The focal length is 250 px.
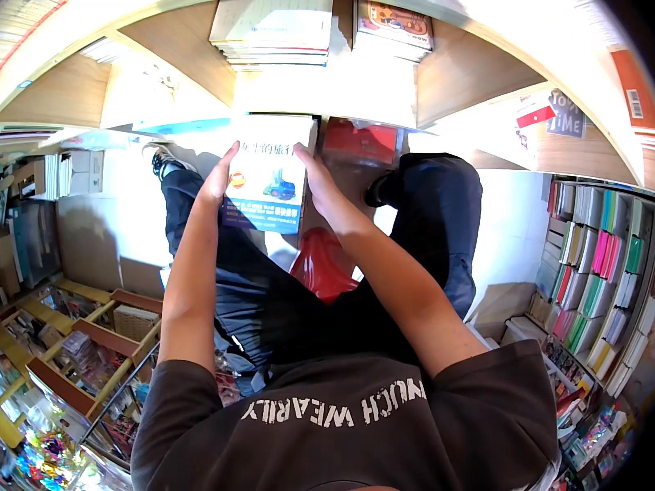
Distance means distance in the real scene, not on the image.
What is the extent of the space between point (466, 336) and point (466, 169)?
1.053ft

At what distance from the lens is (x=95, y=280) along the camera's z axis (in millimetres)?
1012

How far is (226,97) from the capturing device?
406 millimetres

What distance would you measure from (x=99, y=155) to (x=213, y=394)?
1.202 meters

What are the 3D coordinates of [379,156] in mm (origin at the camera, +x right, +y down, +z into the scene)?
(158, -260, 701)

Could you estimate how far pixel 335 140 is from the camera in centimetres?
70.5

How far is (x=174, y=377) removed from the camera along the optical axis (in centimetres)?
22.9

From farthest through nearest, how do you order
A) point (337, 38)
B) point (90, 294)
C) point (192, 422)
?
point (90, 294)
point (337, 38)
point (192, 422)

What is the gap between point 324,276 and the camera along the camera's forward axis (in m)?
0.673

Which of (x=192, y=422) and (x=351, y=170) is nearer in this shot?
(x=192, y=422)

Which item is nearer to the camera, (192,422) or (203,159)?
(192,422)

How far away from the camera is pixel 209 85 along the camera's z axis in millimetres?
316

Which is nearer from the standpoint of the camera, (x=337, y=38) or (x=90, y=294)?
(x=337, y=38)

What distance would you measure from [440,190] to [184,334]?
481 mm

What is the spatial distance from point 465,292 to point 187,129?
33.15 inches

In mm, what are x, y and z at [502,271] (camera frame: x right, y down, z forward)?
(936, 130, 1099)

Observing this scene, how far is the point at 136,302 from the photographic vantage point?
901 mm

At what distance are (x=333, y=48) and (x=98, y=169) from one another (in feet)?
3.800

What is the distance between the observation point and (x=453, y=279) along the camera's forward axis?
1.349ft

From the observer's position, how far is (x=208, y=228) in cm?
42.3

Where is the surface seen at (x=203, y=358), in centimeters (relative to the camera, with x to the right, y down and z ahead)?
(-16.4, 15.3, 28.5)

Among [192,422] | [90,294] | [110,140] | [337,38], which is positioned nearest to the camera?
[192,422]

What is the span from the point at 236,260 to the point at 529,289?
1510 millimetres
